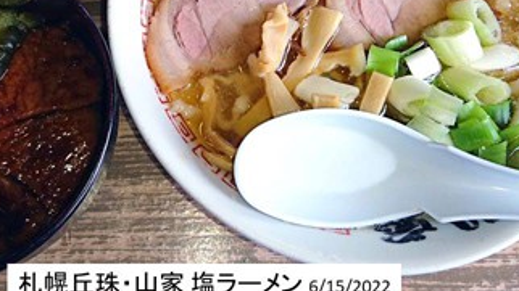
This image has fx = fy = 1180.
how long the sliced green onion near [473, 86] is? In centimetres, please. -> 3.1
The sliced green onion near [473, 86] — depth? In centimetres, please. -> 49.6
